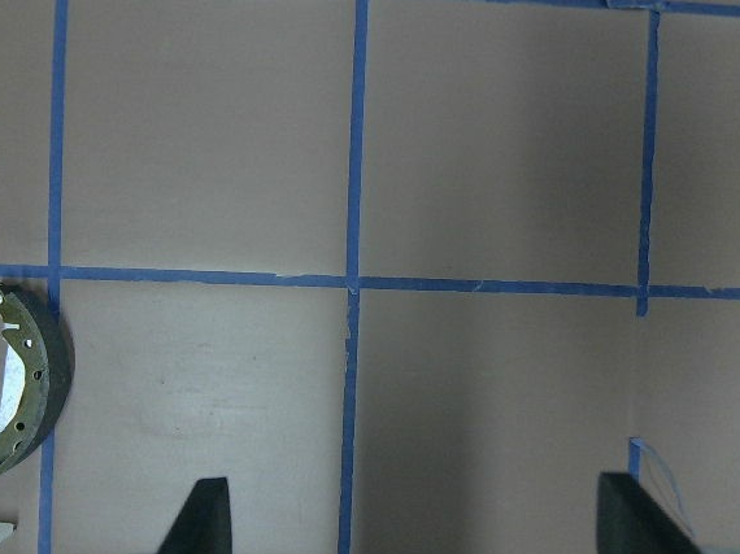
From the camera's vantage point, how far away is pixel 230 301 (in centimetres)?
48.9

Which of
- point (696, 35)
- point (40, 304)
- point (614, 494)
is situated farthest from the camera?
point (696, 35)

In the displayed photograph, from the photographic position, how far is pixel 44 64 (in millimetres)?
477

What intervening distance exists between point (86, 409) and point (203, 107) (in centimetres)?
26.2

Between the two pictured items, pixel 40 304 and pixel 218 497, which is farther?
pixel 40 304

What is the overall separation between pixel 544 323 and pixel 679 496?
187mm

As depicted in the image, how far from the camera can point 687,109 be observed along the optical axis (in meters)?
0.51

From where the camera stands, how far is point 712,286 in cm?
51.1

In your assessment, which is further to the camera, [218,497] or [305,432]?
[305,432]

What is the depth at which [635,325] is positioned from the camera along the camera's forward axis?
50.7 cm

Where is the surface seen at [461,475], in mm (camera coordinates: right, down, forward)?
(76, 165, 501)

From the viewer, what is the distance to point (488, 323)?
1.642 feet

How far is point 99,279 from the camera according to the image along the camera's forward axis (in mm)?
483

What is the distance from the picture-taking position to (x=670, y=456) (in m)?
0.51

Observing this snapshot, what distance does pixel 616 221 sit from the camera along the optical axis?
1.656ft

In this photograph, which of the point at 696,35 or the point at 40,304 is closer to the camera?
the point at 40,304

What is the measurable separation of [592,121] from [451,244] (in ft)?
0.52

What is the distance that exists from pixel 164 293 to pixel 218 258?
5.2 cm

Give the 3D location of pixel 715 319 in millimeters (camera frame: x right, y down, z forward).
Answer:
(292, 36, 511)

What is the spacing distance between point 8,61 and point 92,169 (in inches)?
4.27

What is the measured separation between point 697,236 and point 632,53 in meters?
0.16

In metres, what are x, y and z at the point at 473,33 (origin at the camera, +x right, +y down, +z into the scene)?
(0.085, -0.201, 0.496)

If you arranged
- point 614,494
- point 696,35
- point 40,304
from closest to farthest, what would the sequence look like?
point 614,494 < point 40,304 < point 696,35
